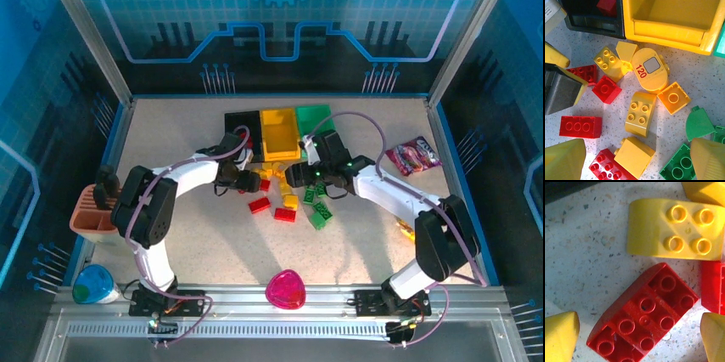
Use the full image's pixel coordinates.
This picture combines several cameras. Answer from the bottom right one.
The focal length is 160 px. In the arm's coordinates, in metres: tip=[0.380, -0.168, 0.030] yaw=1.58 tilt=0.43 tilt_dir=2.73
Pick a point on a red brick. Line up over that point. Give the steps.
Red brick: at (643, 315)
Going straight down, the gripper lands at: (639, 320)
Error right in the image ≈ 0.002 m
Error up in the image ≈ 0.004 m
Image right, in the arm's axes = (cos(yaw), sin(yaw)) = (cos(1.58), sin(1.58)) = (-0.009, 1.000)
Image up, in the arm's axes = (-sin(yaw), cos(yaw)) = (-1.000, -0.009)
Move = error right × image right + error up × image up = 0.002 × (-0.009, 1.000) + 0.004 × (-1.000, -0.009) = (-0.004, 0.002) m
New position = tip + move = (0.380, -0.168) + (-0.004, 0.002) = (0.376, -0.166) m
Length of the move = √((-0.004)² + 0.002²) = 0.004 m
Lined up to begin with (within 0.02 m)? 0.004 < 0.02, so yes
